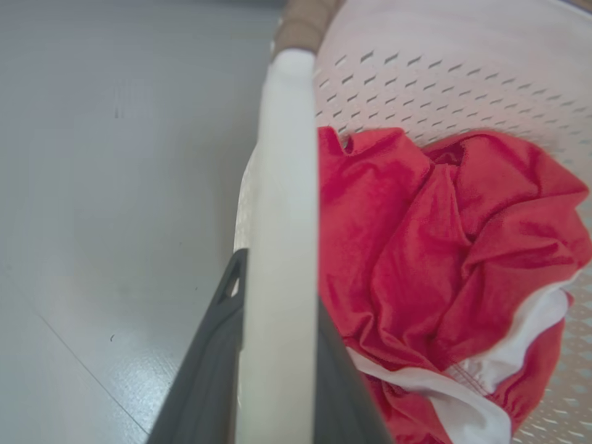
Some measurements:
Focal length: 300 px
When the surface at (562, 414) and the surface at (406, 366) are compared by distance to the camera, the closer is the surface at (406, 366).
Judging by eye, the surface at (9, 372) is 165 mm from the camera.
In the real scene, the surface at (135, 161) and the surface at (406, 366) are separated by 210 mm, point to point.
The surface at (150, 24) has a depth from the camera of 201 mm.
In this image, the depth of the surface at (135, 161) is roughly 195 mm.
Between the surface at (190, 287) and the surface at (367, 287), the distance is 118 mm.
